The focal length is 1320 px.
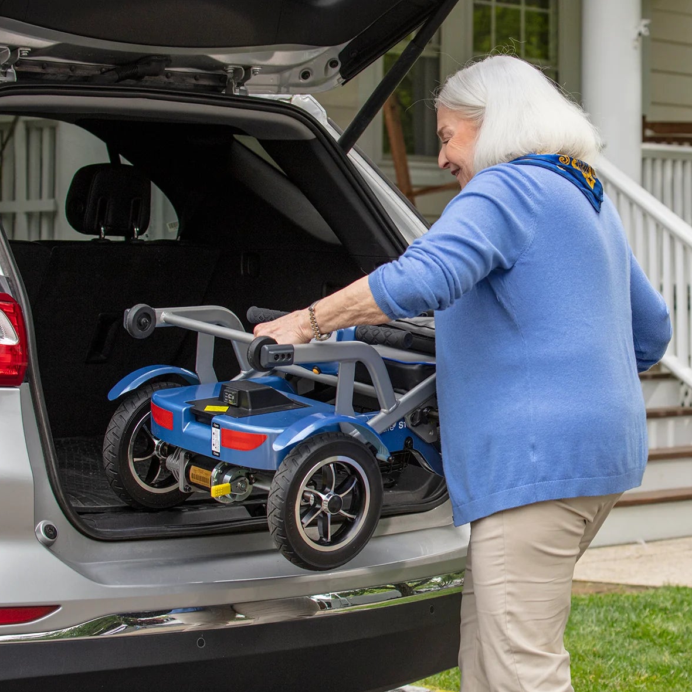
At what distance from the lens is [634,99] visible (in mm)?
8301

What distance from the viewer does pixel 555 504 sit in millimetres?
2641

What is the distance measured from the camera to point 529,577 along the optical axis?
8.72ft

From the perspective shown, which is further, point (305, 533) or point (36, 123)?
point (36, 123)

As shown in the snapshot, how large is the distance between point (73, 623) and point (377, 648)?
0.70m

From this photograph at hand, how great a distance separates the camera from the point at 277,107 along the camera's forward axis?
11.5ft

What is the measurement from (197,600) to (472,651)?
2.22ft

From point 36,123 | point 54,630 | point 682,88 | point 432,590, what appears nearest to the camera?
point 54,630

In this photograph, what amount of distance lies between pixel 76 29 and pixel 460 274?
1.25m

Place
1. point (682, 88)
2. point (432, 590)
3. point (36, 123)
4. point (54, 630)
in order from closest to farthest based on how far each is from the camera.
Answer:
point (54, 630)
point (432, 590)
point (36, 123)
point (682, 88)

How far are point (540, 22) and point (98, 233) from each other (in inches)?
324

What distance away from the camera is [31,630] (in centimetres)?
244

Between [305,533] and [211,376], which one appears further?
[211,376]

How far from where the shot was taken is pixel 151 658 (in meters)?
2.53

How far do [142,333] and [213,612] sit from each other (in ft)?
1.95

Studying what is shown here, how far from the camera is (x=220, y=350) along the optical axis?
158 inches

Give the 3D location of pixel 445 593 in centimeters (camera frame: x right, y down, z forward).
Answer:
(23, 56, 299)

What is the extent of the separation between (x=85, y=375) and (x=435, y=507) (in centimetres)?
142

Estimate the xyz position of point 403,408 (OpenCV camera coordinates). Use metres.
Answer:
(0.13, 0.14, 2.85)

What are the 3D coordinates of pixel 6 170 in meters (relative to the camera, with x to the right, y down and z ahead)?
(-2.30, -1.19, 8.95)

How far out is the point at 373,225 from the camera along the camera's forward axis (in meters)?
3.61

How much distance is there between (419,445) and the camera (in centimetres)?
299

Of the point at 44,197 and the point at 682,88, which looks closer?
the point at 44,197
